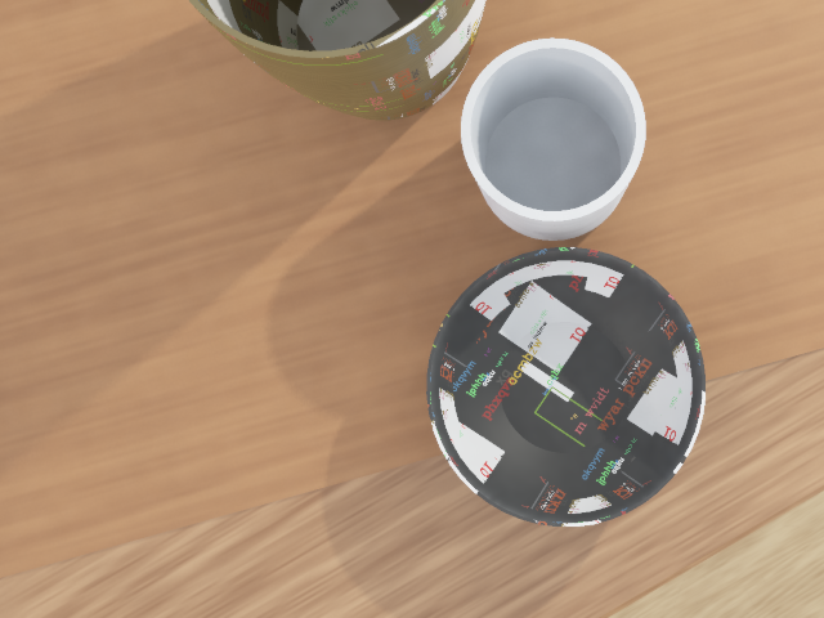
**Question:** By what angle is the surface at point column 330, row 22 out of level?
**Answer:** About 0 degrees

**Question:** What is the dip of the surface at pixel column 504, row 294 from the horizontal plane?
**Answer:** About 52 degrees

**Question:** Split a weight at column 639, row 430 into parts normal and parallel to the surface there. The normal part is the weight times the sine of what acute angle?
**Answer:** About 51 degrees

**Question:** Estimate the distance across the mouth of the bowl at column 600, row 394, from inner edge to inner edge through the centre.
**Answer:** About 9 centimetres

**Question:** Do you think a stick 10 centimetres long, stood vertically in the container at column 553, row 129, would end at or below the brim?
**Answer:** No

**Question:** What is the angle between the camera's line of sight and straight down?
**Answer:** About 7 degrees

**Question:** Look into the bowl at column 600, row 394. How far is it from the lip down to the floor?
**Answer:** About 3 centimetres

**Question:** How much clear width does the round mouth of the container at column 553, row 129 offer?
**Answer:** About 5 centimetres

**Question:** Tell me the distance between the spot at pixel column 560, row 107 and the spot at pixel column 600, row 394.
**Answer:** About 10 centimetres

